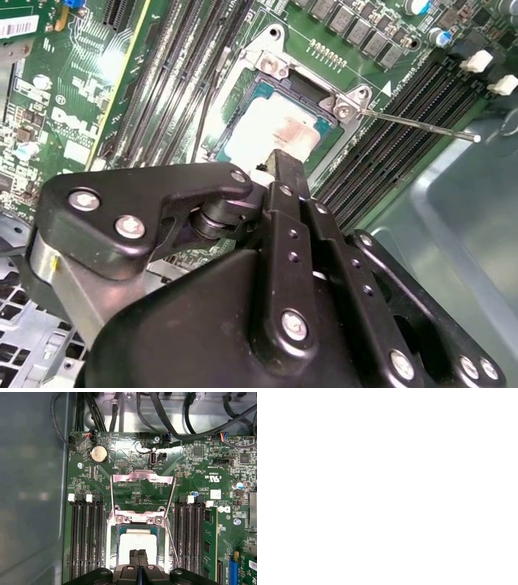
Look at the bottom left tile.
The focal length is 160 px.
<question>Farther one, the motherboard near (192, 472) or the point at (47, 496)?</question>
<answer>The motherboard near (192, 472).</answer>
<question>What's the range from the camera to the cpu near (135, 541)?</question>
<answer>18 centimetres.</answer>
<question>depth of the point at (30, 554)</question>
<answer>13 centimetres.</answer>
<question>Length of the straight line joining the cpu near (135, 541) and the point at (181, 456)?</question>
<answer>12 centimetres.</answer>
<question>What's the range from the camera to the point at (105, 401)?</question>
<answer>22 centimetres.</answer>
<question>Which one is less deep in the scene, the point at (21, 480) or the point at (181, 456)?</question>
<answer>The point at (21, 480).</answer>
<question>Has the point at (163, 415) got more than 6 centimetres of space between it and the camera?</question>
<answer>Yes.</answer>
